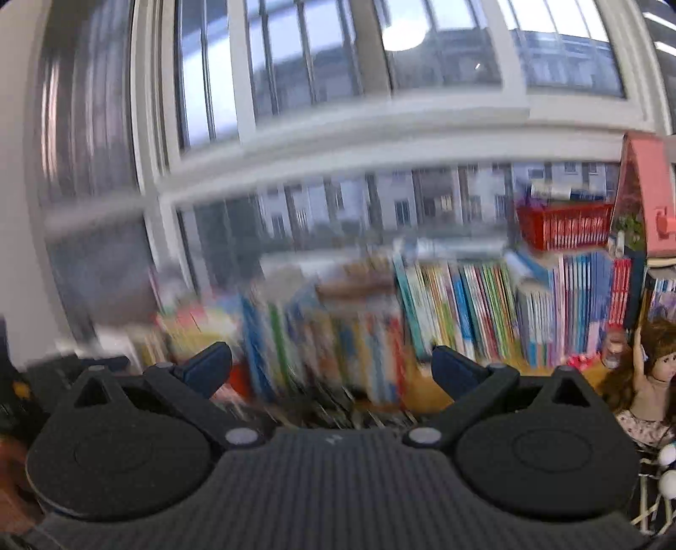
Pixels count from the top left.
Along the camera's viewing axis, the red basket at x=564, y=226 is 47cm out.
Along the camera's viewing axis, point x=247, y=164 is 77cm out.
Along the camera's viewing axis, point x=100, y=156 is 69cm out.
